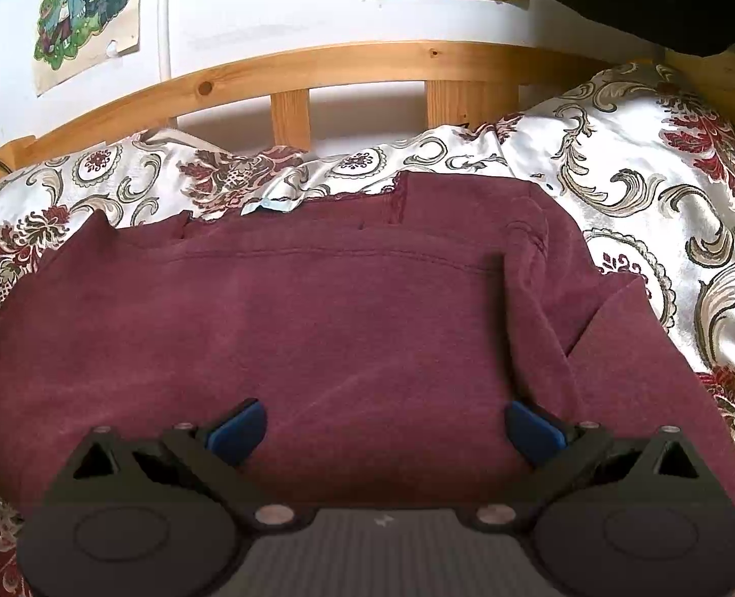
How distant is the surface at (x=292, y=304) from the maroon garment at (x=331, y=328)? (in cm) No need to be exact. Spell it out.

three centimetres

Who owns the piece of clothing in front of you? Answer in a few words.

I can't tell from the photo.

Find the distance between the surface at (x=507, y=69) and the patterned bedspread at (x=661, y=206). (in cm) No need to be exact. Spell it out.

twenty-nine centimetres

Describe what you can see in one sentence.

A maroon garment is spread out on a white bedspread with a red and beige floral and scroll pattern, in front of a curved wooden bed rail and a white wall, with my open gripper in the foreground.

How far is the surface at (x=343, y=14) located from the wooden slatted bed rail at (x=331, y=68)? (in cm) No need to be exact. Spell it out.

twelve centimetres

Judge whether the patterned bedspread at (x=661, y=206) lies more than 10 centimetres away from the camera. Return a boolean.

true

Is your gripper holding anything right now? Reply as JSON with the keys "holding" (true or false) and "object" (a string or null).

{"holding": false, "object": null}

